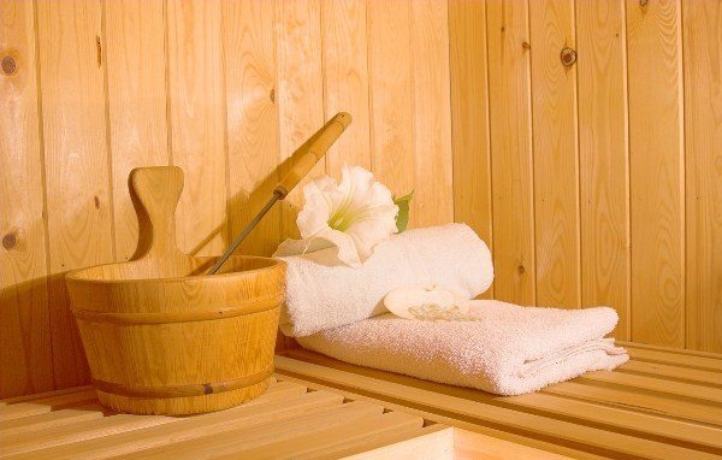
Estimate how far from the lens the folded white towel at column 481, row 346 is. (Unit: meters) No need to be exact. around 1.31 m
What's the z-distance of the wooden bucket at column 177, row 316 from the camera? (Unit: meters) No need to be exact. around 1.20 m
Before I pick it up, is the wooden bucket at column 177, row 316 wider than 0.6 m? no
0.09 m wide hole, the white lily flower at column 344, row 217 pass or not no
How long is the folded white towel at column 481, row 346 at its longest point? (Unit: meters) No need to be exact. around 0.36 m
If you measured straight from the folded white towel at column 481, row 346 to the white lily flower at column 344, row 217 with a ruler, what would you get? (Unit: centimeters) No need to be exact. around 27 cm
